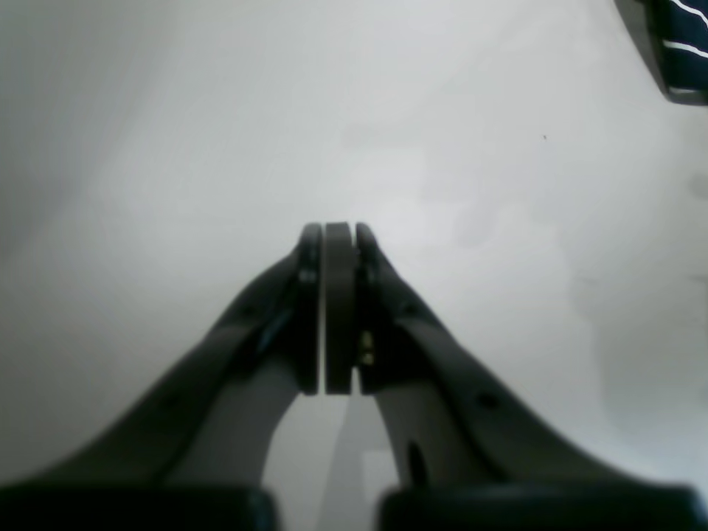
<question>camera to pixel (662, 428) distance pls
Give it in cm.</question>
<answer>The camera sees pixel (662, 428) at a depth of 23.0 centimetres.</answer>
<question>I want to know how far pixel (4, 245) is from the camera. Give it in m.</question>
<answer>In camera coordinates, pixel (4, 245) has a depth of 0.187 metres.</answer>
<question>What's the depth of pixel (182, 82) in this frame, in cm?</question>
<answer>The range from the camera to pixel (182, 82) is 21.5 centimetres.</answer>
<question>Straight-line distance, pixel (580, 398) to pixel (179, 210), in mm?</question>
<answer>The straight-line distance between pixel (580, 398) and pixel (179, 210) is 239 millimetres.</answer>
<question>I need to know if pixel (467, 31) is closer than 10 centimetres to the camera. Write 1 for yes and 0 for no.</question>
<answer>0</answer>
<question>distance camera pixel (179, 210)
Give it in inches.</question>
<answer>From where the picture was taken, pixel (179, 210) is about 8.0 inches away.</answer>
